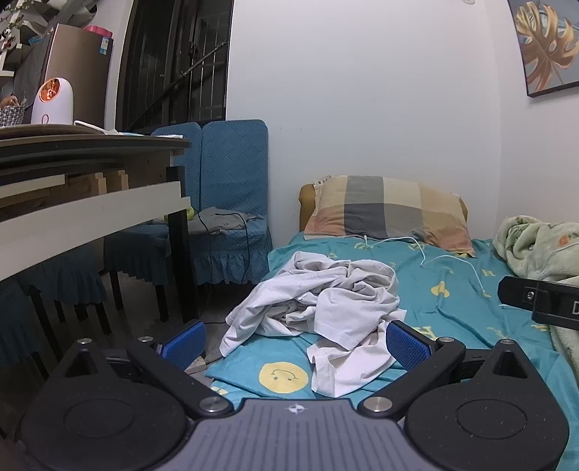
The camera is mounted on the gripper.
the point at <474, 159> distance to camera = 1.2 m
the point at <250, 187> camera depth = 1.5 m
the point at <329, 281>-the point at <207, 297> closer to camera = The point at <329, 281>
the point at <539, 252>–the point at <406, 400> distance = 0.8 m
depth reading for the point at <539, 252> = 0.5 m
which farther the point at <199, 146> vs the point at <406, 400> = The point at <199, 146>
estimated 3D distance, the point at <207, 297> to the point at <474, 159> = 1.6 m
